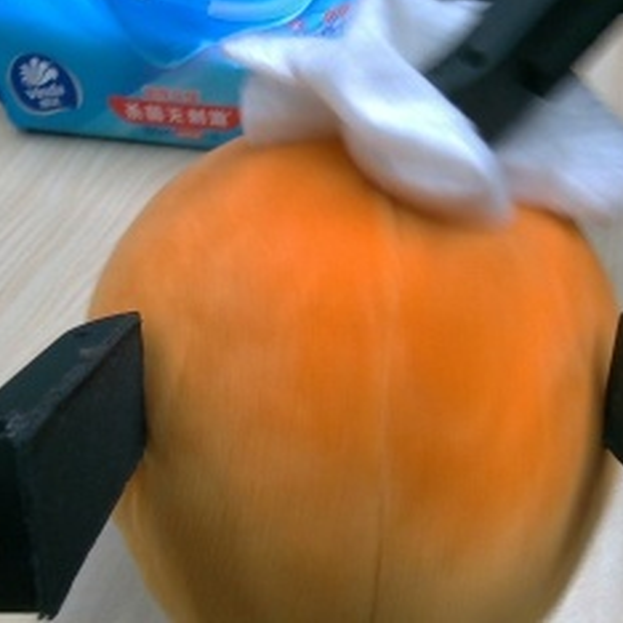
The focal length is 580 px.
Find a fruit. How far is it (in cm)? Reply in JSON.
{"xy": [360, 382], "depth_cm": 8.2}
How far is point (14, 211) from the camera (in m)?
0.254
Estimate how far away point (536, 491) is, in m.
0.090
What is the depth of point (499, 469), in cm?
8.0
